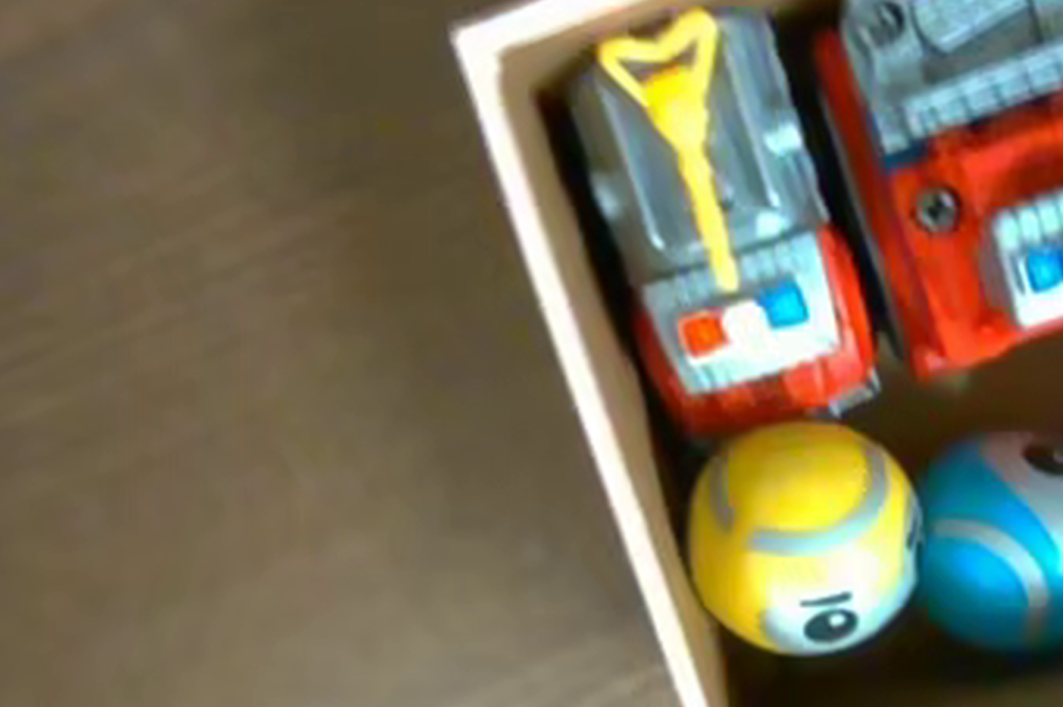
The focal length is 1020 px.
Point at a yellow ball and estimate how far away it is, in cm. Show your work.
Position in the image: (808, 517)
Endpoints: (803, 423), (803, 652)
Size in the image = 652 - 423 = 229 px
Actual size ≈ 5.4 cm
Distance = focal length · actual size / size in the image = 1020 · 5.4 / 229 = 24.1 cm
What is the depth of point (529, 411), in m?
0.319
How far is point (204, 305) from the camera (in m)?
0.322
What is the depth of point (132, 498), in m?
0.336
